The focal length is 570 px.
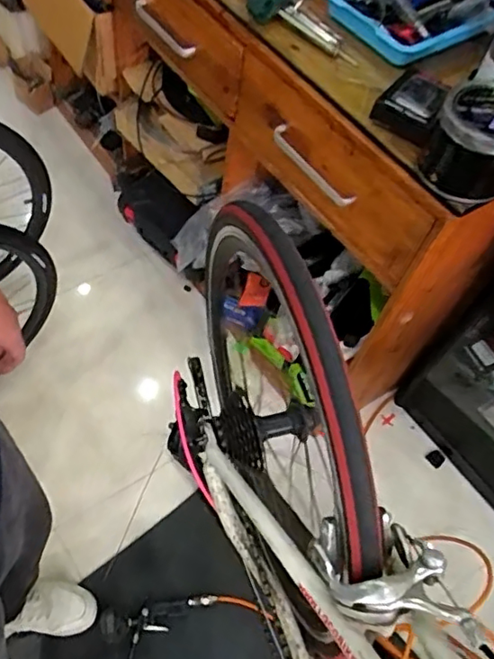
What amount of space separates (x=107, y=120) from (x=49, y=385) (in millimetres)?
754

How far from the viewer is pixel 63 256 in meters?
1.74

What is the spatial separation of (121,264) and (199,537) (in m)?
0.88

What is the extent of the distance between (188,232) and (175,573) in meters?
0.81

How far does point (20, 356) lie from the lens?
0.63m

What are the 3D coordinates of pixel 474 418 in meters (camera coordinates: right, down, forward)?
(0.534, 0.217, 1.415)

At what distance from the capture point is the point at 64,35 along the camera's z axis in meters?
1.55

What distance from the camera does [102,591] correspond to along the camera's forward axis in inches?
47.01

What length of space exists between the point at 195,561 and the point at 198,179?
907 mm

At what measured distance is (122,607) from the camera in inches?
46.42

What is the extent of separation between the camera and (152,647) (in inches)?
44.91

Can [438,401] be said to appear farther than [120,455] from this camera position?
Yes

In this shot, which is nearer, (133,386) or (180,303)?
(133,386)

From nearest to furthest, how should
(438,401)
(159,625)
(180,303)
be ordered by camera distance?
(159,625) → (438,401) → (180,303)

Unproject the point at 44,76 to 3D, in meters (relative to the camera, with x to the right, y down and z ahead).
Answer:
(-0.724, -0.892, 2.032)

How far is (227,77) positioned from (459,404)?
917mm

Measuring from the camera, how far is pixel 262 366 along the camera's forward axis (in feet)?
5.12

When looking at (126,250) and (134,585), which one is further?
(126,250)

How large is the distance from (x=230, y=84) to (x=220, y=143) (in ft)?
0.85

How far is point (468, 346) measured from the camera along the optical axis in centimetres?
143.3

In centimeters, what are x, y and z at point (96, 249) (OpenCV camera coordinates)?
(-47.4, -24.5, 176.3)

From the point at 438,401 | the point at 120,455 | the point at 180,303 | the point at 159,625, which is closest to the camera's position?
the point at 159,625

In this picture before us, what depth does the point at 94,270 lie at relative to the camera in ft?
5.67
